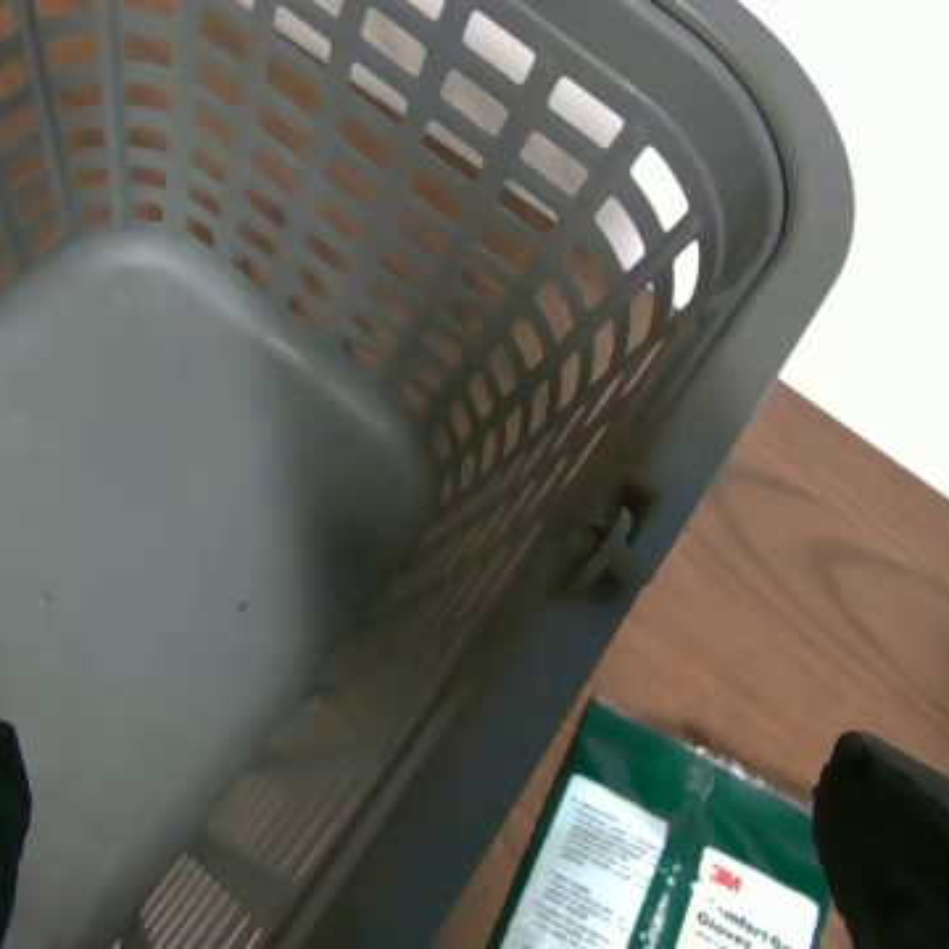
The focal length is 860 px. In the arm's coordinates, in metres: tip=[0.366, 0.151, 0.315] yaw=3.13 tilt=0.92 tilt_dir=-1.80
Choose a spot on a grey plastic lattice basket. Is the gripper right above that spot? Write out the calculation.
Grey plastic lattice basket: pixel (736, 317)
Where the gripper would land: (219, 840)
Offset right in the picture ≈ 0.090 m
Offset up in the picture ≈ 0.111 m
Picture right, in the arm's axes = (cos(yaw), sin(yaw)) = (cos(3.13), sin(3.13)) = (-1.000, 0.012)
Picture up, in the arm's axes = (-sin(yaw), cos(yaw)) = (-0.012, -1.000)
Move = offset right · picture right + offset up · picture up = 0.090 · (-1.000, 0.012) + 0.111 · (-0.012, -1.000) = (-0.091, -0.110) m
New position = tip + move = (0.366, 0.151) + (-0.091, -0.110) = (0.275, 0.041) m
Length of the move = √((-0.091)² + (-0.110)²) = 0.143 m
Lined up (within 0.02 m)? 0.143 ≥ 0.02, so no
